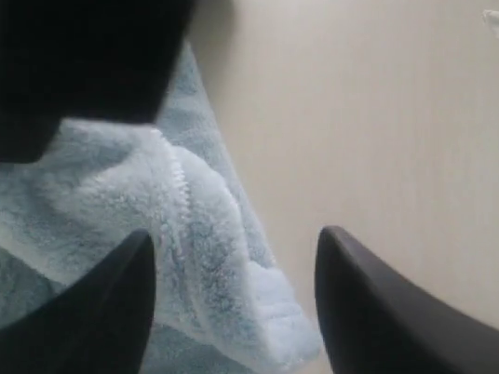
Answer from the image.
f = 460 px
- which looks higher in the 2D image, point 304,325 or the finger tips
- the finger tips
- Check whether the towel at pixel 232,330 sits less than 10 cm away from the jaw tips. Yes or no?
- yes
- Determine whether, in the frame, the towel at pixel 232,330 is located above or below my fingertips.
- below
